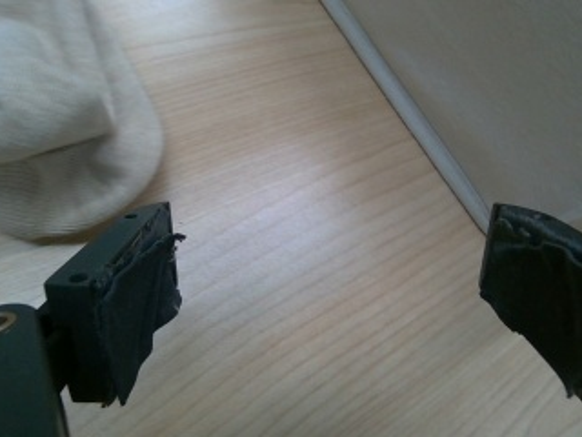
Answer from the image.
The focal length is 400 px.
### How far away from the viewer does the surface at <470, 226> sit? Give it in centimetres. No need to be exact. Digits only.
18

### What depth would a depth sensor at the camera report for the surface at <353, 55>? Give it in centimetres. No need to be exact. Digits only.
20

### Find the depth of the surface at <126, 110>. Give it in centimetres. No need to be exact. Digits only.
16

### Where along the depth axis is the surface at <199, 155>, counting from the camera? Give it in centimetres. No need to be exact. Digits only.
16

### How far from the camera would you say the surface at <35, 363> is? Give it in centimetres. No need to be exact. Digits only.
5

